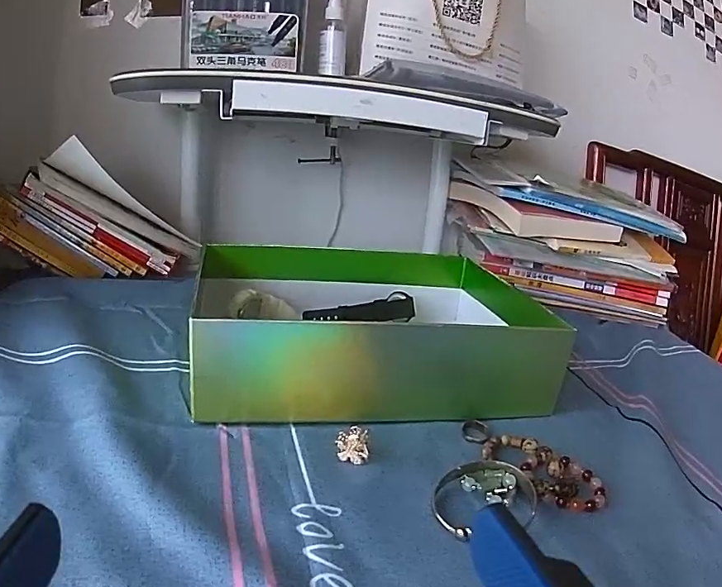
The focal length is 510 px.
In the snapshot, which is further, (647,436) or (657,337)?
(657,337)

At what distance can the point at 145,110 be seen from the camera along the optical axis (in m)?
0.65

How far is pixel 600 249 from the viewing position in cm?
59.6

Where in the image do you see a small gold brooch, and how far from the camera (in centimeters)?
(355, 447), 29.4 centimeters

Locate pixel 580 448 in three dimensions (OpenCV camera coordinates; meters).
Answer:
(0.167, 0.107, 0.342)

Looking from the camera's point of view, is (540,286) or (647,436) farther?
(540,286)

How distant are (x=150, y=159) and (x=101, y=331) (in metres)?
0.34

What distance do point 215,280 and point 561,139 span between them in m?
0.67

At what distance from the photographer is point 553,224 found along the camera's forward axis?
572 mm

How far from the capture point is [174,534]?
0.21 m

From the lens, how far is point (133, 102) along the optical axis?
63.9cm

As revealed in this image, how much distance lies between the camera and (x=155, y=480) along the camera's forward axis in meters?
0.25

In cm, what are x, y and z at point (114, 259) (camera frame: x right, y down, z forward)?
(-28.6, -4.7, 54.8)

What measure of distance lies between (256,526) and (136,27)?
26.72 inches

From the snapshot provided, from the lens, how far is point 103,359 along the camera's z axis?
14.30 inches

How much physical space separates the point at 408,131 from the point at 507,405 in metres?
0.39

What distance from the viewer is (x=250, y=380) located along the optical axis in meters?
0.31

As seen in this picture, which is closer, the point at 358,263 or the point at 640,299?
the point at 358,263

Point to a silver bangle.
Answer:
(479, 499)

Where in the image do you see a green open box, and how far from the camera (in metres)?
[380,367], 0.325 metres
